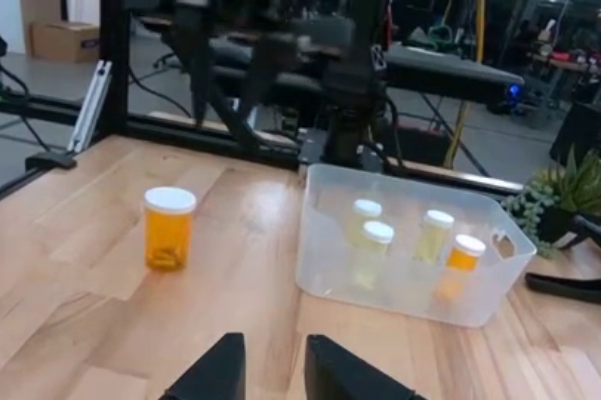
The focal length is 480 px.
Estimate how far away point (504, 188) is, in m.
0.751
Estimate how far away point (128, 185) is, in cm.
59.1
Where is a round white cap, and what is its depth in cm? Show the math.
Location: (170, 200)
Edges: (144, 200), (196, 200)
Size in the image = 196 - 144 = 52 px
Actual size ≈ 4.5 cm
Distance from the camera = focal length * actual size / size in the image = 480 * 4.5 / 52 = 41.5 cm
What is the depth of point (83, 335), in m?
0.348
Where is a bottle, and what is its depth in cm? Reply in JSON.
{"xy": [437, 221], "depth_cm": 46.4}
